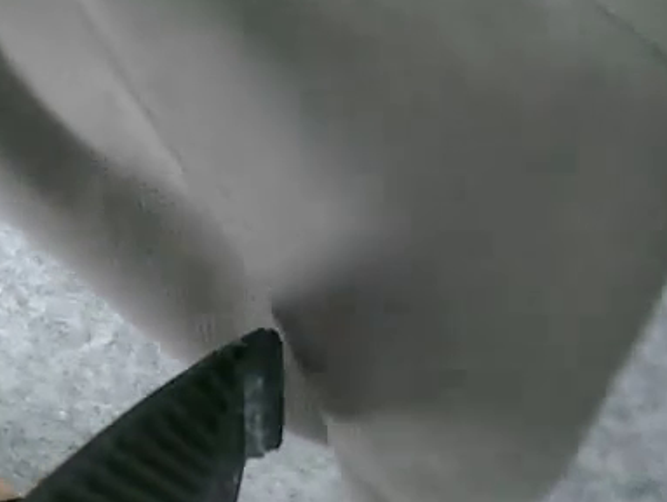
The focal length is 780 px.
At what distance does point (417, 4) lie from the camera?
4.84 inches

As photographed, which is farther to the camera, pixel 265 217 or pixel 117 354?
pixel 117 354

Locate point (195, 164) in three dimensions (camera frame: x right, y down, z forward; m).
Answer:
(-0.026, -0.016, 0.149)

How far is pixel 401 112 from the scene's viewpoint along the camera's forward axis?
0.434 ft

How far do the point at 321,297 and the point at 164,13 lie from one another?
0.062 m

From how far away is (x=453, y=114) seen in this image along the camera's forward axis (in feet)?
0.428

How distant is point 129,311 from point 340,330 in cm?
5.0

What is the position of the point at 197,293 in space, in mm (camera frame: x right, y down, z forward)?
(-29, 9, 167)

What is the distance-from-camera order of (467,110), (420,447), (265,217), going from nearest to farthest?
1. (467,110)
2. (265,217)
3. (420,447)

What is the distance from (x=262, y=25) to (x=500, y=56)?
39mm

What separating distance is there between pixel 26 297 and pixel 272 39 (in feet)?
0.324

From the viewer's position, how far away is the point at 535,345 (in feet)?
0.517

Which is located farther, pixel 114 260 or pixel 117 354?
pixel 117 354

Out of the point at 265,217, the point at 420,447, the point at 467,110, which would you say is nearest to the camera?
the point at 467,110

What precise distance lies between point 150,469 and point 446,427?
0.289ft

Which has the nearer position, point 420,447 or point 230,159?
point 230,159

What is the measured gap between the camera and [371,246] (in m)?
0.149

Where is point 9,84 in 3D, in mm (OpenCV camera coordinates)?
(-61, -31, 149)

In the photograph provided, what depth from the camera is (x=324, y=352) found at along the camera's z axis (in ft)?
0.544

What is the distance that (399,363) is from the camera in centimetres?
16.4

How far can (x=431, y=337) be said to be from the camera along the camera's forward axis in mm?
159

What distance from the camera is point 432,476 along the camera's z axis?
0.182m

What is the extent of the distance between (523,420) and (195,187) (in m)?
0.086
